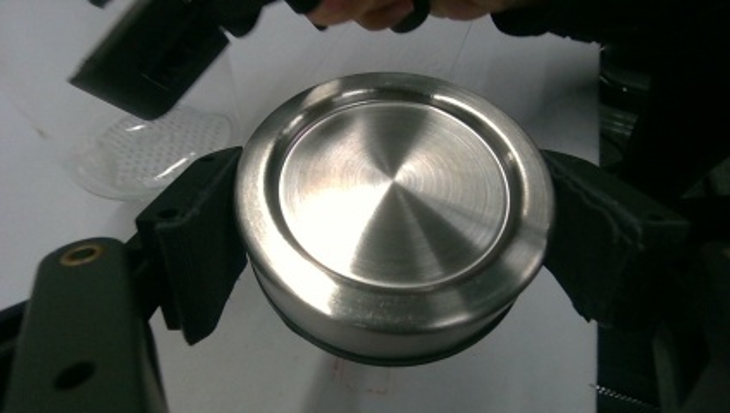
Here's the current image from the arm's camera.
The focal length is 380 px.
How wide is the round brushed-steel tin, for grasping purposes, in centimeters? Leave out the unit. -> 6.9
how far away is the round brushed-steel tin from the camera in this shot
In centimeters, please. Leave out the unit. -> 8.7
